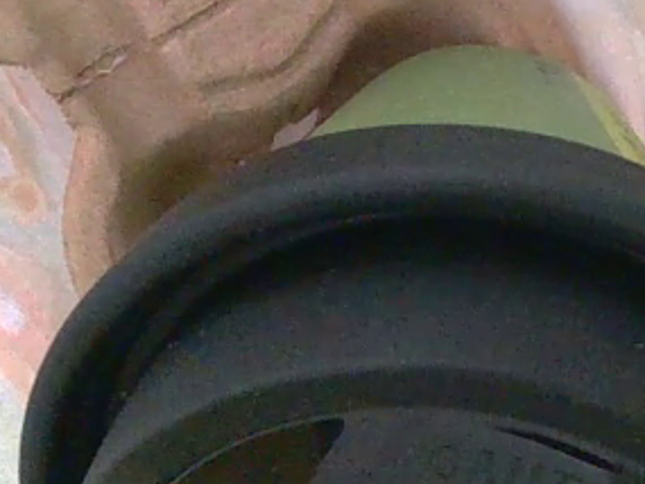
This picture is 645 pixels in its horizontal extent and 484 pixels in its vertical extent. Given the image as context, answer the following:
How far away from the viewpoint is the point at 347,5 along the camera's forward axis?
0.541 feet

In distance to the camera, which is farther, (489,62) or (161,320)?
(489,62)

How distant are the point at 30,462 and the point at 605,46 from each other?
15.3cm

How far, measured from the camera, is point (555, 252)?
73 millimetres

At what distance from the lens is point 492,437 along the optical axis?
66 millimetres

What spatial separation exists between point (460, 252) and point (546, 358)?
0.013m

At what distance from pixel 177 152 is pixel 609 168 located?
104mm

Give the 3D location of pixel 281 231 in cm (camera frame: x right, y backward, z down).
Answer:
(-0.3, -7.8, -0.1)

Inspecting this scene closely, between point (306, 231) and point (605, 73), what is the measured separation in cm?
14.1

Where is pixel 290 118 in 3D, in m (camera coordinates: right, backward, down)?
(-0.005, -0.168, -0.023)

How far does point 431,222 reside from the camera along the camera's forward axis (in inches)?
2.94

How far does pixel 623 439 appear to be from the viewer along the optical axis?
0.060m

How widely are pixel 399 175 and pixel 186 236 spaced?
2.0cm

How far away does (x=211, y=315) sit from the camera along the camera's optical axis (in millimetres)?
79

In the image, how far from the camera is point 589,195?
7.0 cm

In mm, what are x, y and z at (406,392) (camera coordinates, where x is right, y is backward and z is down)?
(6, -62, 11)

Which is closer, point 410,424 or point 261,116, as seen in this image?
point 410,424

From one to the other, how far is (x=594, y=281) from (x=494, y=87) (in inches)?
2.97

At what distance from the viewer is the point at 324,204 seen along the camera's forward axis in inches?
2.94

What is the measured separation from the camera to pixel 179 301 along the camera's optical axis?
84 mm
